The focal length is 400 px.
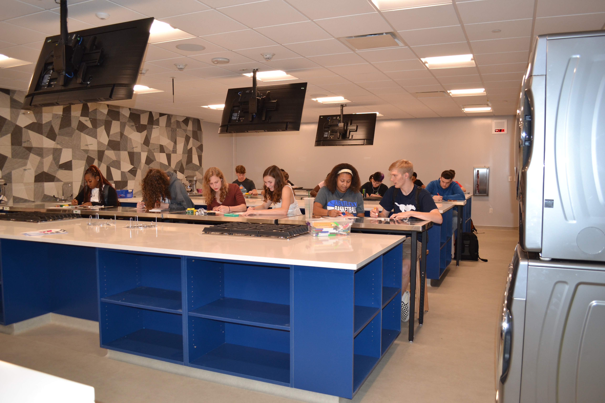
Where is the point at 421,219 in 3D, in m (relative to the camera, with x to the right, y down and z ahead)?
(1.04, 0.16, 3.52)

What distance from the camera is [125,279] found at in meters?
3.05

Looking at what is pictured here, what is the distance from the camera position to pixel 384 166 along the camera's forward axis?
1100 cm

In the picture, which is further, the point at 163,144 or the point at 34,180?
the point at 163,144

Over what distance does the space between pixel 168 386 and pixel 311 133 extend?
977 centimetres

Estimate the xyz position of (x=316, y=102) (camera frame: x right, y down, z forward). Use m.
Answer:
(0.29, -2.02, 8.23)

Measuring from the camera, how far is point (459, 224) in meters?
6.20

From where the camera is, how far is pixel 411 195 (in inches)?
154

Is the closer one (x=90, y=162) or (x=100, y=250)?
(x=100, y=250)

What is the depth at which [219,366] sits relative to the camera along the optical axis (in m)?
2.54

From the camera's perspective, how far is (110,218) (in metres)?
4.56

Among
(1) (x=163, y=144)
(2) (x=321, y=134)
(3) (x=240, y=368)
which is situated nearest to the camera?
(3) (x=240, y=368)

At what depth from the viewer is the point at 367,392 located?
2.50 metres

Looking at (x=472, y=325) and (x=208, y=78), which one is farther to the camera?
(x=208, y=78)

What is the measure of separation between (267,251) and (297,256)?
0.22 meters

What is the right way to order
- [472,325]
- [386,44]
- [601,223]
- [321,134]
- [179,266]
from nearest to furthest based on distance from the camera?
[601,223] < [179,266] < [472,325] < [386,44] < [321,134]

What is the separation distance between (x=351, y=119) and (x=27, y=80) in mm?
5468

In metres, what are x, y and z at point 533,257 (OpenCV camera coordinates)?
(0.68, 0.17, 1.19)

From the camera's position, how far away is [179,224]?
3.77 metres

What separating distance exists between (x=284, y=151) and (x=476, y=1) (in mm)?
8926

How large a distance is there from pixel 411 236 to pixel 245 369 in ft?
5.27

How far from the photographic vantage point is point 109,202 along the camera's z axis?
5.31 metres

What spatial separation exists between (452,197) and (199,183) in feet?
22.5
